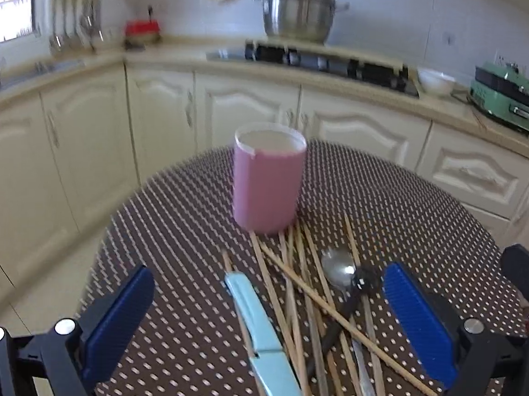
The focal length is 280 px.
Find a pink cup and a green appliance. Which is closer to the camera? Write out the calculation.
Pink cup: at (269, 198), depth: about 30.8 cm
Green appliance: at (501, 92), depth: about 60.6 cm
Compare the depths: 30.8 < 60.6
Closer: pink cup
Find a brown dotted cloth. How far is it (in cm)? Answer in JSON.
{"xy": [181, 395], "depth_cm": 16.8}
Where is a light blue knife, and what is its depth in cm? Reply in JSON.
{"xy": [271, 368], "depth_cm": 19.2}
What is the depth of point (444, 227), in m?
0.37
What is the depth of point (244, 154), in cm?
29.2
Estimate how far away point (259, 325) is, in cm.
21.9
